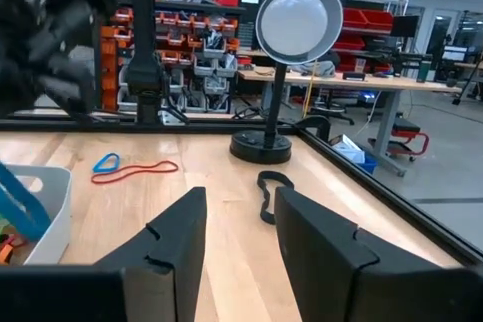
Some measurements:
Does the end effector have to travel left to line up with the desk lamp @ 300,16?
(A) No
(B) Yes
A
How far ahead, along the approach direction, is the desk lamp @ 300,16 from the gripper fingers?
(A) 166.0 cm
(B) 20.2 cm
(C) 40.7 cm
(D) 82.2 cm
C
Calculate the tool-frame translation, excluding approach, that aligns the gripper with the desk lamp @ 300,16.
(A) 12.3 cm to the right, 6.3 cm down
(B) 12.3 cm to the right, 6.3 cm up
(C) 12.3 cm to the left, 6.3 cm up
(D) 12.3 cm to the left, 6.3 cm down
B
